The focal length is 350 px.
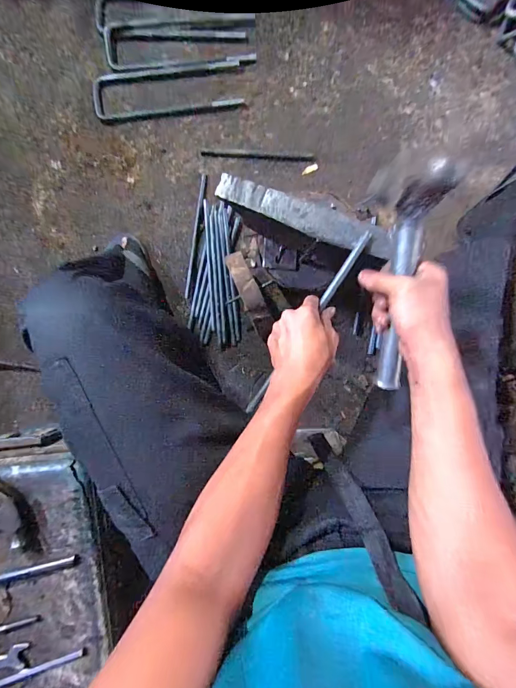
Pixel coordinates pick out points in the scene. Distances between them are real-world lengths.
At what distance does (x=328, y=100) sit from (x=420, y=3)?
36.7 centimetres

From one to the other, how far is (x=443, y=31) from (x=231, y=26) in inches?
21.18

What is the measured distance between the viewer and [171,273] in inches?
32.75

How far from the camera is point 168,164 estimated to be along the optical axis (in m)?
0.850

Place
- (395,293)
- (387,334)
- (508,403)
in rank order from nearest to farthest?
1. (395,293)
2. (387,334)
3. (508,403)

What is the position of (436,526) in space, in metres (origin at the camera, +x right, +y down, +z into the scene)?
(0.152, 0.156, 0.298)

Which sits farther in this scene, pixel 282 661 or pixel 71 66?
pixel 71 66

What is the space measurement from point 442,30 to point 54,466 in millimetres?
1285

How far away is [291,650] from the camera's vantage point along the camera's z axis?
244mm

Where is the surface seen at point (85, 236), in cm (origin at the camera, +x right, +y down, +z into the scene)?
(-42.0, -26.2, 85.1)

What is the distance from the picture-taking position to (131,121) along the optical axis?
85.2 cm

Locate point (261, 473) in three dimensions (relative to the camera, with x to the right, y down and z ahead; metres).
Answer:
(0.003, 0.128, 0.345)

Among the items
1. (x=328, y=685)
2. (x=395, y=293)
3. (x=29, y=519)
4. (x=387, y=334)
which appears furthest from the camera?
(x=29, y=519)

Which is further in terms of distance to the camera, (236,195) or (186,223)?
(186,223)

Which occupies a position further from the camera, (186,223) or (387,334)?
(186,223)

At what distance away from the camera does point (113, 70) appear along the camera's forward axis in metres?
0.854

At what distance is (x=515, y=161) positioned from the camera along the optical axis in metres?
0.859

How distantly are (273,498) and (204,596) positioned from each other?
105 millimetres

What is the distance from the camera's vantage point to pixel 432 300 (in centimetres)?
33.9

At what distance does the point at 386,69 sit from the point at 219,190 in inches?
28.07

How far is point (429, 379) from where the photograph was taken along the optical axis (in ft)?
1.090

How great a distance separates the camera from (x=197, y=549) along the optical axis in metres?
0.292

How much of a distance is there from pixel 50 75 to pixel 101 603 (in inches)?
44.18
